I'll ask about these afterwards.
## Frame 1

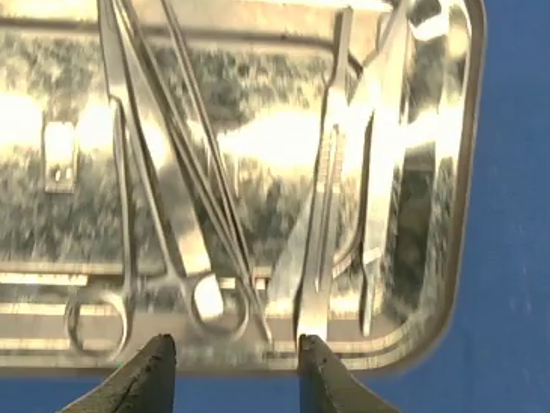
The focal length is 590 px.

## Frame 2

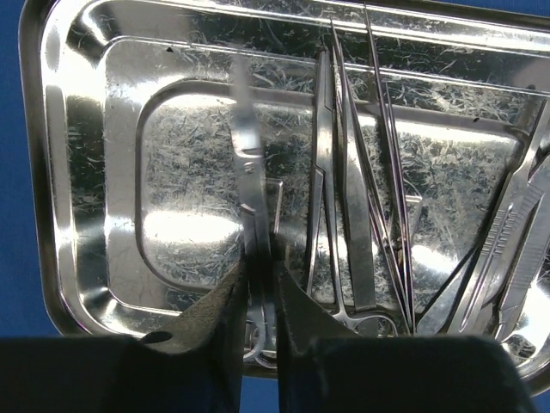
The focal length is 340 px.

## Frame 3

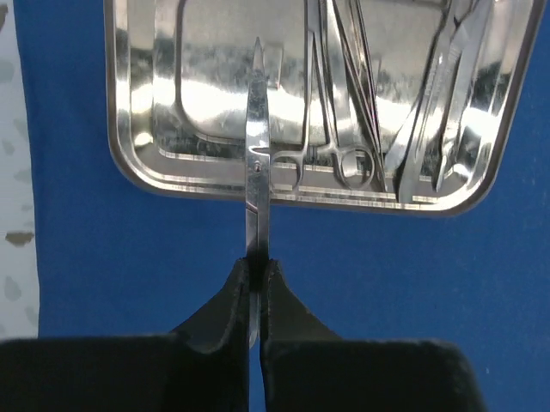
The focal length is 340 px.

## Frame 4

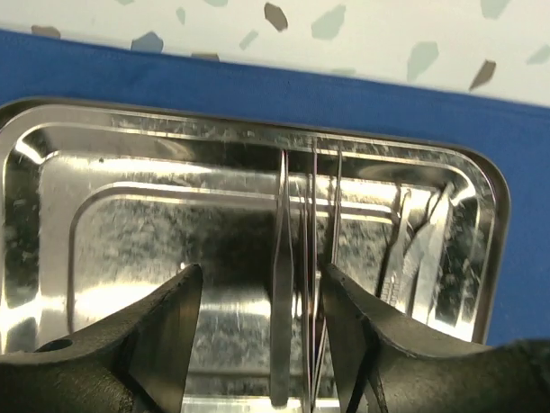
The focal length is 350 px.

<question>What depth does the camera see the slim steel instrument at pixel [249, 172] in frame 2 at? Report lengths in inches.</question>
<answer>approximately 5.4in</answer>
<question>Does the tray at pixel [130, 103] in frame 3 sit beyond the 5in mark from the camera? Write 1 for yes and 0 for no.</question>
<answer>1</answer>
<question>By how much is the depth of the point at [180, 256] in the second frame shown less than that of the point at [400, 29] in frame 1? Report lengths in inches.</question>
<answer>2.8in</answer>
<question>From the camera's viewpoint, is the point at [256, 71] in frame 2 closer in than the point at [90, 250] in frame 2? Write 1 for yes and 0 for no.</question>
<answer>1</answer>
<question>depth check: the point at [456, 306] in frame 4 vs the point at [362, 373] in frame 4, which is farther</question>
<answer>the point at [456, 306] in frame 4</answer>
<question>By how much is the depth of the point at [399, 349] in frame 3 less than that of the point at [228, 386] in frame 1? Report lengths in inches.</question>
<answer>7.9in</answer>
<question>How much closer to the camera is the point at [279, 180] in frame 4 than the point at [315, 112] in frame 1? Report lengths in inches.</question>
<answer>2.2in</answer>
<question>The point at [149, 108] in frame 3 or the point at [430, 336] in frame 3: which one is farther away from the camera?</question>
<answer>the point at [430, 336] in frame 3</answer>
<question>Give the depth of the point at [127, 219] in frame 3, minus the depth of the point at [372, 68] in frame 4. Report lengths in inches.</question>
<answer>2.0in</answer>
